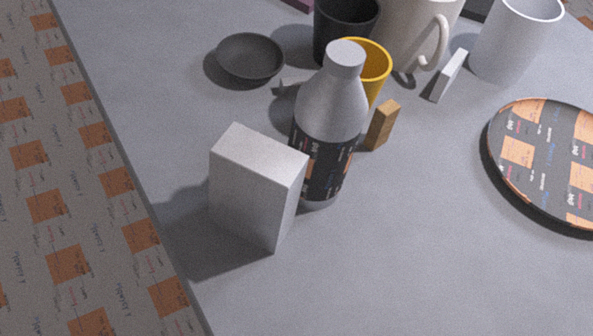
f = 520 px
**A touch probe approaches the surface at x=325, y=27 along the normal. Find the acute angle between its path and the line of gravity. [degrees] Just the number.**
81

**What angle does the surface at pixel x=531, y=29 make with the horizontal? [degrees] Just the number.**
89

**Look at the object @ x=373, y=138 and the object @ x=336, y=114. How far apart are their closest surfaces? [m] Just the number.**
0.054

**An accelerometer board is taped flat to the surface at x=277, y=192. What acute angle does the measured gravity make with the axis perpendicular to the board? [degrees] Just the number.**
90

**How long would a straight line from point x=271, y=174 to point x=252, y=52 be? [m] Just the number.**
0.272

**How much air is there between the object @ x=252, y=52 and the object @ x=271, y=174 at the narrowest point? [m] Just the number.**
0.138

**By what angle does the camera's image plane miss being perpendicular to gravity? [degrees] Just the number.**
39

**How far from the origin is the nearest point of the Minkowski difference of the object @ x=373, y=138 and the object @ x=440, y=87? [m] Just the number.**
0.094

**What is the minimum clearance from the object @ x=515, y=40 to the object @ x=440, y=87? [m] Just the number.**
0.031

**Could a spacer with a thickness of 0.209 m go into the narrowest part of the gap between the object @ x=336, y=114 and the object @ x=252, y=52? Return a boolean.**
false

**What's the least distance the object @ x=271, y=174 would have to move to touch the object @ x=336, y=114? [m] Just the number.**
0.020

